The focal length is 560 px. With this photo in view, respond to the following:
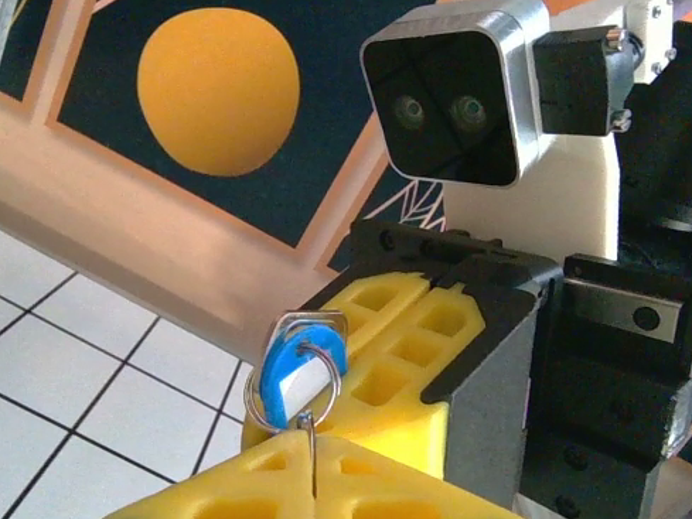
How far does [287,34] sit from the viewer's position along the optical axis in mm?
569

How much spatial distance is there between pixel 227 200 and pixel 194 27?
0.186 meters

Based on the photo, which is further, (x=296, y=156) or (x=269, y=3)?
(x=296, y=156)

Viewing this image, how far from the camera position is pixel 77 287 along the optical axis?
0.559 m

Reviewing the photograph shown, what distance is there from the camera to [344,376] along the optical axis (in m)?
0.121

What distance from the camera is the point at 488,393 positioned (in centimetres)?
12.0

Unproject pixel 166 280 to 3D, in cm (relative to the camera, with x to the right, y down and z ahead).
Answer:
(-22.2, 2.6, 67.5)

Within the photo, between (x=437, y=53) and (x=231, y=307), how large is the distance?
583 millimetres

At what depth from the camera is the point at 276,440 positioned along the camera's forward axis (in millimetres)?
87

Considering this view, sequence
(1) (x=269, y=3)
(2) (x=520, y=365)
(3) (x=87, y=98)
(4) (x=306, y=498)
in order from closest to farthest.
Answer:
(4) (x=306, y=498), (2) (x=520, y=365), (1) (x=269, y=3), (3) (x=87, y=98)

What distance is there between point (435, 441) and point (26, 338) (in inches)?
18.19

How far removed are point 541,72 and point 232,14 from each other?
503 mm

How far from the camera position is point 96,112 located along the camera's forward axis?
1.981ft

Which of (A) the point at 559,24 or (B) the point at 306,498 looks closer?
(B) the point at 306,498

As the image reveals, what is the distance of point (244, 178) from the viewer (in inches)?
24.65

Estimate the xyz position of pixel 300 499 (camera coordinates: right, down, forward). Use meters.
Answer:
(-0.006, 0.030, 0.070)

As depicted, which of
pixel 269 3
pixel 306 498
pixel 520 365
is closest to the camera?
pixel 306 498

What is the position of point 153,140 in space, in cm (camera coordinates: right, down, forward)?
(-21.6, -13.3, 61.3)

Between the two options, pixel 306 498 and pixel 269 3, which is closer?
pixel 306 498

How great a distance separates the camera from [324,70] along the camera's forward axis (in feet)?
1.903

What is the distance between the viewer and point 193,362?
560mm

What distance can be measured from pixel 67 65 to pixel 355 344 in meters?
0.597

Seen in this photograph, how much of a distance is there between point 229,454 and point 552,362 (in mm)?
394
